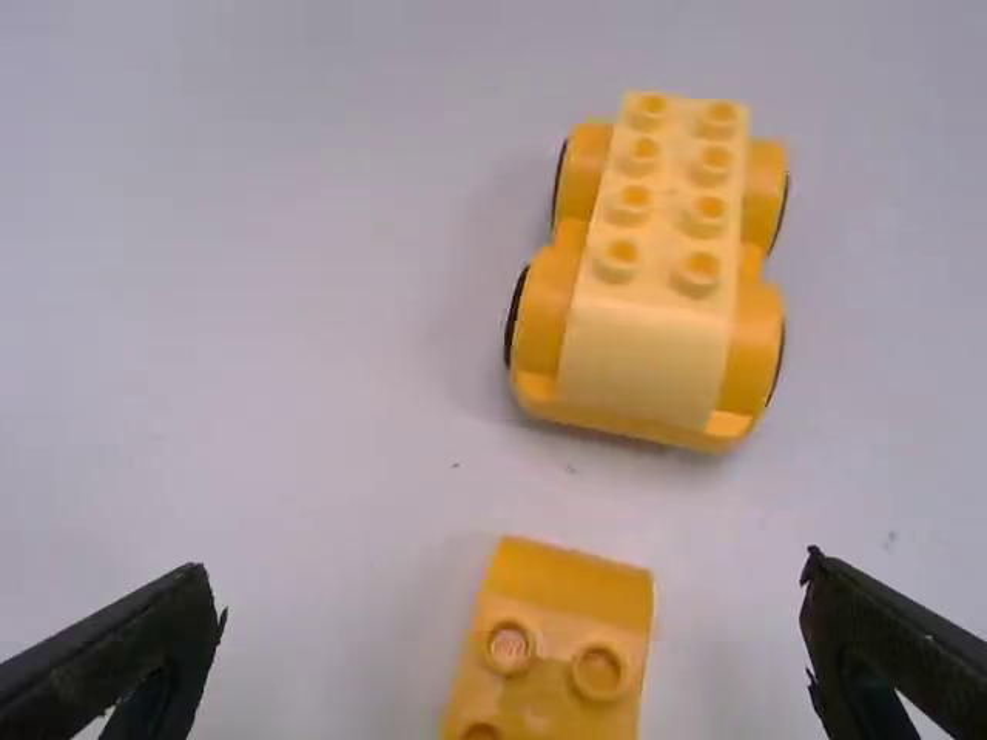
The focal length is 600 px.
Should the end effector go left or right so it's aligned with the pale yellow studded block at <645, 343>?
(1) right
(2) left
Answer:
(1)
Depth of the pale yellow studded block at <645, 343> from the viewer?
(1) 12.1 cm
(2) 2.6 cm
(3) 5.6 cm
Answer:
(1)
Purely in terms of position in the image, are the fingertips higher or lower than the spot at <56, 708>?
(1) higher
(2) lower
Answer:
(1)
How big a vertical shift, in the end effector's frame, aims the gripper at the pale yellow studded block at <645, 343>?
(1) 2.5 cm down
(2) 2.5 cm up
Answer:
(2)
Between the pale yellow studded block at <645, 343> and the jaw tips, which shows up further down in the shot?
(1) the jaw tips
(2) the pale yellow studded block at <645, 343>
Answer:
(1)
